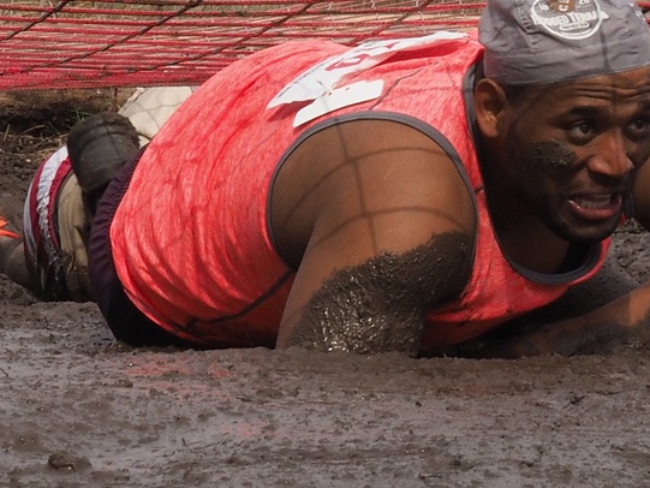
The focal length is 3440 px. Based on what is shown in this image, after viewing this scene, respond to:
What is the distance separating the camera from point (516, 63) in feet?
21.1

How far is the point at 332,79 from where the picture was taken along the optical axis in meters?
6.95

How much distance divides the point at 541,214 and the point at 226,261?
2.83 ft

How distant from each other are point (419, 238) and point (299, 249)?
50 cm

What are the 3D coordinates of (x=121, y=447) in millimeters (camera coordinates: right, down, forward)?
(-311, 312, 5280)

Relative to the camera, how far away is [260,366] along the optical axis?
20.8ft

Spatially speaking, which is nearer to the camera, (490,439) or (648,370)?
(490,439)

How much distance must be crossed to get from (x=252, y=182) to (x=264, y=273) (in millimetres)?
208

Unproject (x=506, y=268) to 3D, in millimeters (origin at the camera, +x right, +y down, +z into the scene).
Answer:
(357, 49, 6763)

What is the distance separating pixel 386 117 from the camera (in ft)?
21.3

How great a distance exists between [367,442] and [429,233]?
108 centimetres

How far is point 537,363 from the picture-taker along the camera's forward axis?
22.1ft

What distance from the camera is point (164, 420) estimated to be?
5576 millimetres

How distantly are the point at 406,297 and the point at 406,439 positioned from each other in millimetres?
1113

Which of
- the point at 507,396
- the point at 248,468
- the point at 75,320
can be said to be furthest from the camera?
the point at 75,320

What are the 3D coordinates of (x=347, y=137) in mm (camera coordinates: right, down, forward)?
(43, -201, 6494)

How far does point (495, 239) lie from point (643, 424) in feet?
3.74

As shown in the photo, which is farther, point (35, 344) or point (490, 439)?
point (35, 344)

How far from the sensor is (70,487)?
15.6ft

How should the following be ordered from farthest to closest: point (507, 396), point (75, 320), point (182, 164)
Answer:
point (75, 320) → point (182, 164) → point (507, 396)

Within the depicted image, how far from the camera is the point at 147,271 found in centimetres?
761

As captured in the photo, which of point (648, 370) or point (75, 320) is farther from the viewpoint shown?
point (75, 320)

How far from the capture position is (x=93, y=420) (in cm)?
556
